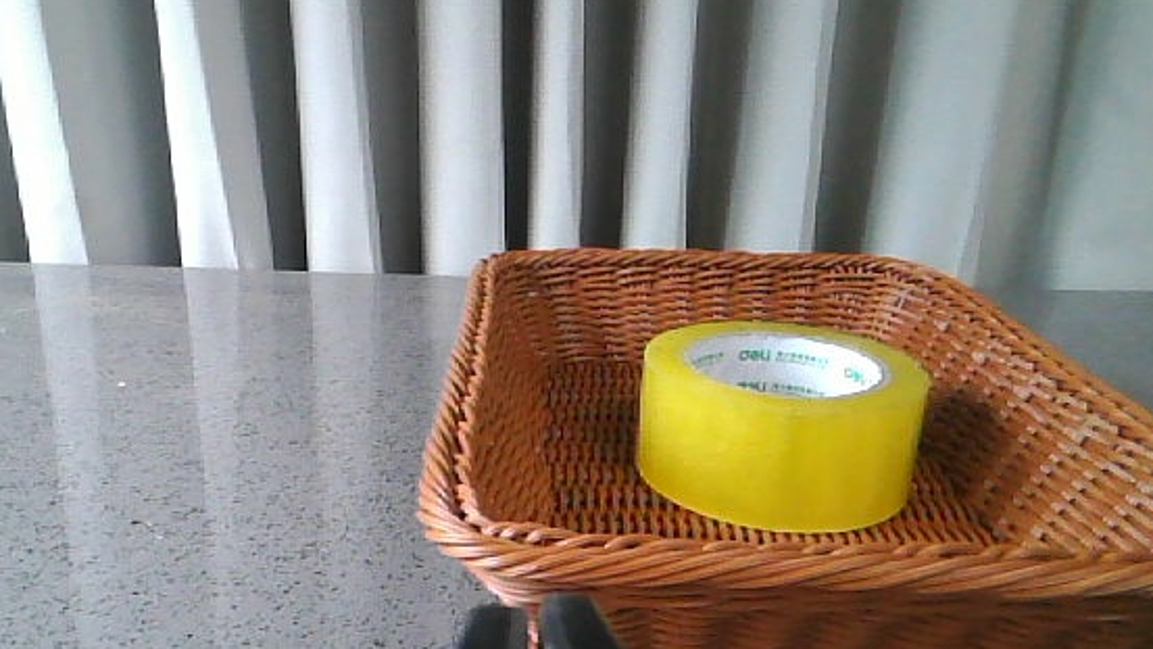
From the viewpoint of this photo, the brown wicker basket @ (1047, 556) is 10.1 in away.
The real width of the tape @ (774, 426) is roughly 4.2 in.
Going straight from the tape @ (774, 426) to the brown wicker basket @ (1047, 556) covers 4.8 in.
